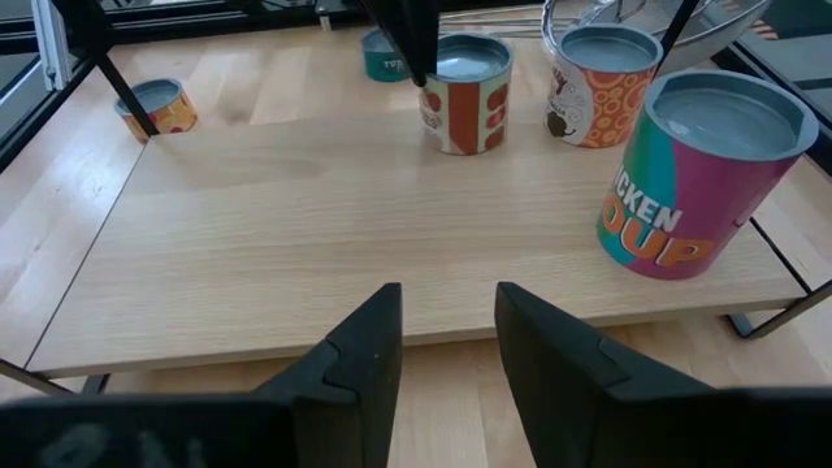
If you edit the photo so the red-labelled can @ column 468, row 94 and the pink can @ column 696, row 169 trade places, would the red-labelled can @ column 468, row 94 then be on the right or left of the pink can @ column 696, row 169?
right
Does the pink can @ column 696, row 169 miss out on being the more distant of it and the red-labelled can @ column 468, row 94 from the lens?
yes
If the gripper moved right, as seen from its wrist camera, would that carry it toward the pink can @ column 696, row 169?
yes
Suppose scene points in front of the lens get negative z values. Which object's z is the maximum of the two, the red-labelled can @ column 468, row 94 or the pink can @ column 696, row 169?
the pink can
